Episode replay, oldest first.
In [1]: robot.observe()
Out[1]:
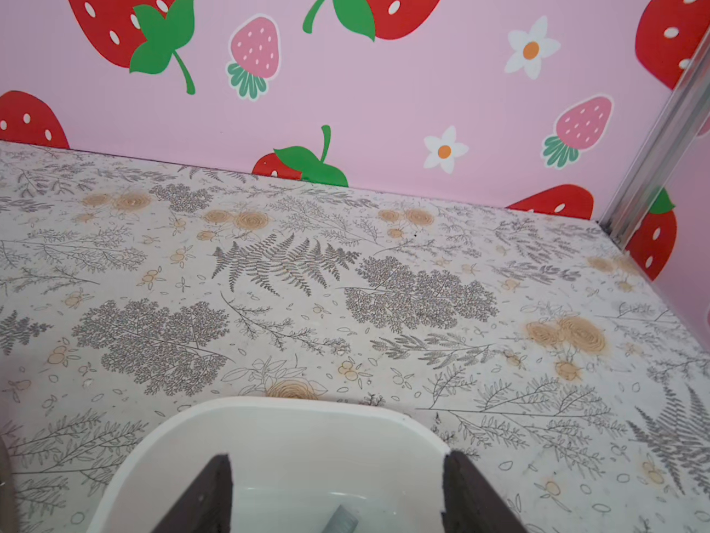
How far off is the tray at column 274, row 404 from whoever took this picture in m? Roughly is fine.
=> 0.19
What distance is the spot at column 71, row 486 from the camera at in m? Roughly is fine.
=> 0.21
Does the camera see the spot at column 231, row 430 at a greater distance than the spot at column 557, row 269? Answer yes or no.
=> no
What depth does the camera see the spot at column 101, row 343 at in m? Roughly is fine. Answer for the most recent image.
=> 0.28
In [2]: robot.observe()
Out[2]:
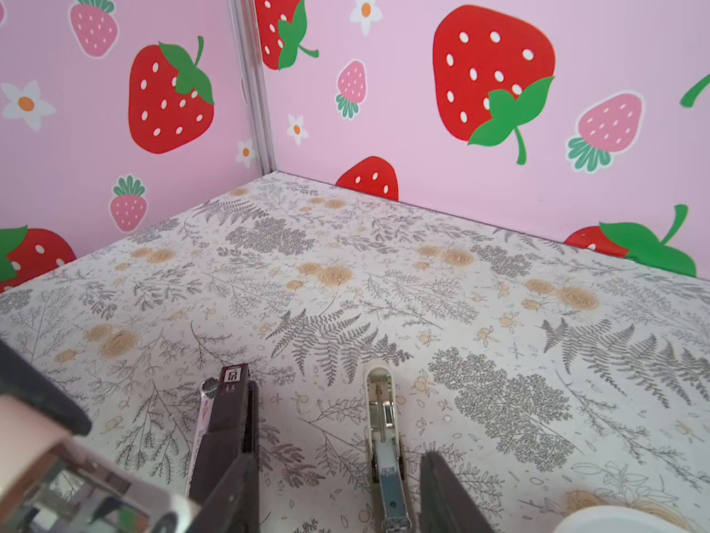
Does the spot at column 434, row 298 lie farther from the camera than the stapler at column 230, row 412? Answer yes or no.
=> yes
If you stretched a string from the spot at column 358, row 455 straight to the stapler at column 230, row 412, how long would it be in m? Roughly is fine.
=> 0.11
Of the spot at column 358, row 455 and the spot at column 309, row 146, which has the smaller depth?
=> spot at column 358, row 455
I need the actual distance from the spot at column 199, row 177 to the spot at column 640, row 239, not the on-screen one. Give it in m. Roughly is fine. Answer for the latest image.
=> 0.77
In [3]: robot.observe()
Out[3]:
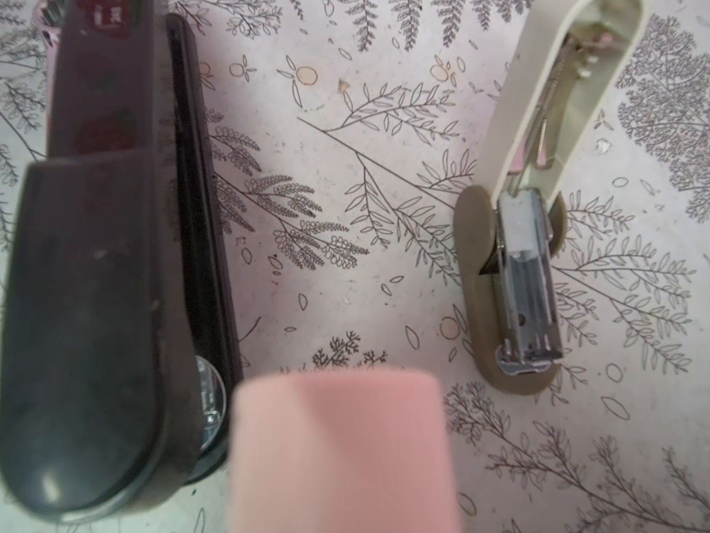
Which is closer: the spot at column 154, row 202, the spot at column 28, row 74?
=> spot at column 154, row 202
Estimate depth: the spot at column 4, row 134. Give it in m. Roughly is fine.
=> 0.12
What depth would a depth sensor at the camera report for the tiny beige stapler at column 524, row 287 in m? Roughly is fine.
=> 0.12
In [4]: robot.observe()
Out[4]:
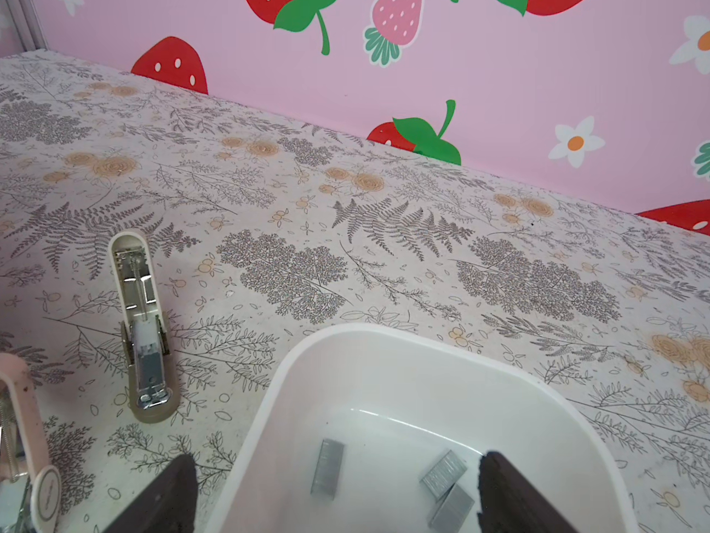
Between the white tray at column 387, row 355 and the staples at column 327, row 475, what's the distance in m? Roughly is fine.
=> 0.07
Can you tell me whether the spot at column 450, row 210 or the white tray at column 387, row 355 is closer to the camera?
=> white tray at column 387, row 355
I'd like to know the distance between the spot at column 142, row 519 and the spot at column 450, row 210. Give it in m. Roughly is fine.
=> 0.41
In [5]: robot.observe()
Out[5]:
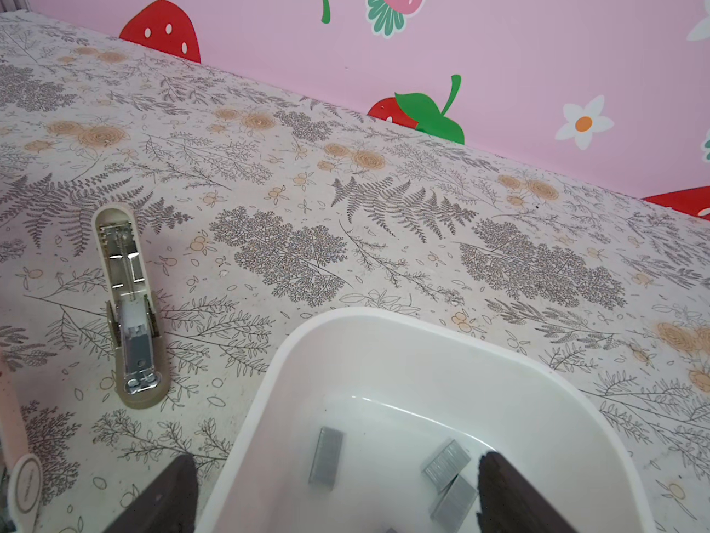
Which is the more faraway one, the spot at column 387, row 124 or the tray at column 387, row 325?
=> spot at column 387, row 124
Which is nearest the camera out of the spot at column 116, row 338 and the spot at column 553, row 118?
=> spot at column 116, row 338
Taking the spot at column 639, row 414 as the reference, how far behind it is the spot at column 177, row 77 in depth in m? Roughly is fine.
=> 0.24
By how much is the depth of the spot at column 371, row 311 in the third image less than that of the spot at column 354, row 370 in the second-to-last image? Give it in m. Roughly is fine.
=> 0.09
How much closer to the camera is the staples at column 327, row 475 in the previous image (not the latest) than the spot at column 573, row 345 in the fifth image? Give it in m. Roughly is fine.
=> 0.09
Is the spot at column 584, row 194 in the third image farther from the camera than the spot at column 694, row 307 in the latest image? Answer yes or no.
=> no
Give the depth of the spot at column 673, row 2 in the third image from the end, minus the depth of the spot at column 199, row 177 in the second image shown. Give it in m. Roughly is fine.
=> -0.57
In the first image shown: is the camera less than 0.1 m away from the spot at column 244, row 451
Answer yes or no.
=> no
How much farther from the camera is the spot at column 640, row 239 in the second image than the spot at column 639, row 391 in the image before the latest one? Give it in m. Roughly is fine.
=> 0.22
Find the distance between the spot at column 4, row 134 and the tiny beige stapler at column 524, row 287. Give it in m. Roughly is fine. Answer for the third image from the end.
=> 0.18
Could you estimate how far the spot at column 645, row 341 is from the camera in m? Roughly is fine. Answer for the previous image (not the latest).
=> 0.33
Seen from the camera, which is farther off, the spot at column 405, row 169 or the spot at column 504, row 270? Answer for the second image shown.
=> spot at column 405, row 169
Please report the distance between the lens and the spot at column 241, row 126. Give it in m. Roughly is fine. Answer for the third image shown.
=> 0.14
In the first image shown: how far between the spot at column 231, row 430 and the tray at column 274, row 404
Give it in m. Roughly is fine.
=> 0.03
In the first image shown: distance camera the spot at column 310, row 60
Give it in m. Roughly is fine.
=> 0.48
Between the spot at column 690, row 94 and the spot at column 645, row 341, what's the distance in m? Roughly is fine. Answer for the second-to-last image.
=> 0.31
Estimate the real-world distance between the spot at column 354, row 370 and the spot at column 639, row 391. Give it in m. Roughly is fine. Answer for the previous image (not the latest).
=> 0.23
